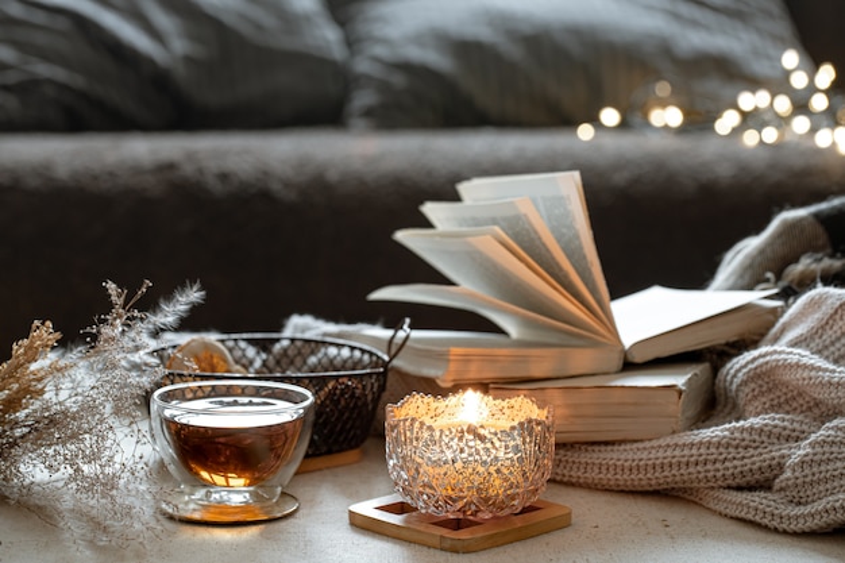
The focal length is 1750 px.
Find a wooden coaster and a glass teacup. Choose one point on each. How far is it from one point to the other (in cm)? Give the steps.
Wooden coaster: pixel (456, 529), depth ≈ 102.8 cm
Glass teacup: pixel (231, 447), depth ≈ 103.0 cm
Gap across the image ≈ 14.1 cm
Depth gap = 103.0 - 102.8 = 0.2 cm
Total distance = √(gap across the image² + depth gap²) = √(14.1² + 0.2²) = 14.1 cm
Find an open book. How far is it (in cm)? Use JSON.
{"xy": [546, 289], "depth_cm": 120.5}
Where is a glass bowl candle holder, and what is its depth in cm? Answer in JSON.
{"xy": [469, 452], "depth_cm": 102.3}
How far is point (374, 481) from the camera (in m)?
1.15
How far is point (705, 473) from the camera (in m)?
1.10
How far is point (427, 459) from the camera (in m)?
1.02
